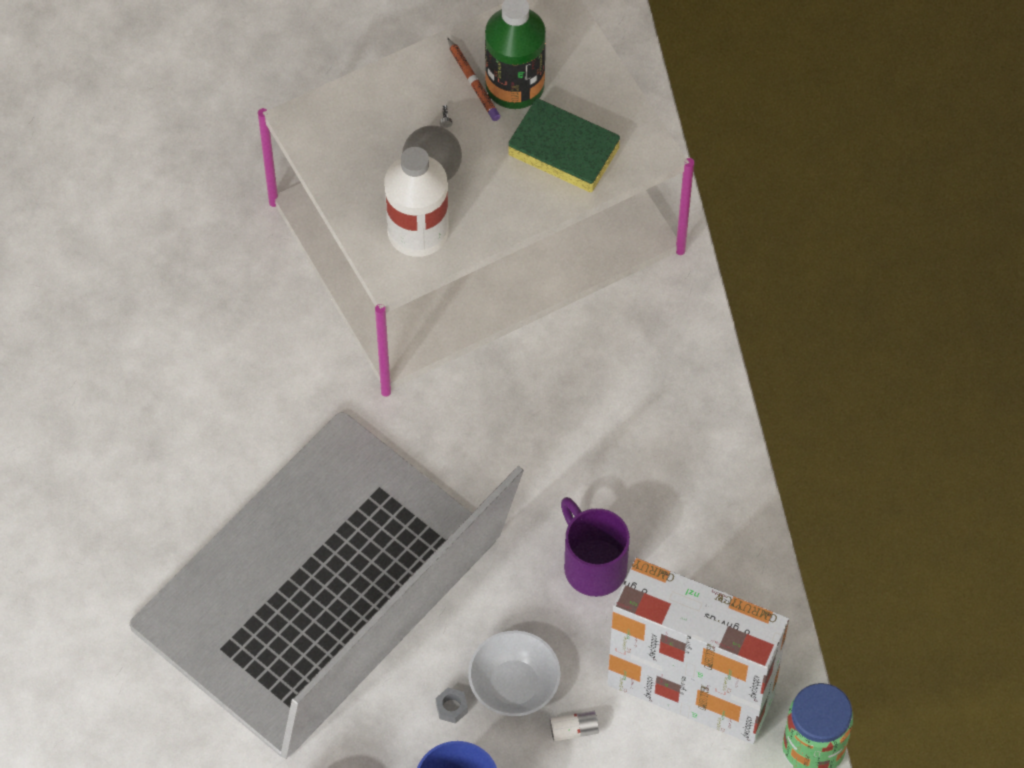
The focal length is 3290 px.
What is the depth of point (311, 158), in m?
3.706
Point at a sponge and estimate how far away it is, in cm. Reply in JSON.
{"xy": [564, 145], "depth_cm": 368.4}
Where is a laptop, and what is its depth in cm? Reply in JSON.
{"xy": [317, 581], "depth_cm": 367.5}
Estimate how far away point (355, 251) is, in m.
3.651
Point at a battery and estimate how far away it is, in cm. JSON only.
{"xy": [574, 725], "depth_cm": 358.3}
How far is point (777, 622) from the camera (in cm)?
342.8
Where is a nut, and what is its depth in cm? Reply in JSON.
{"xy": [451, 714], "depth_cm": 359.7}
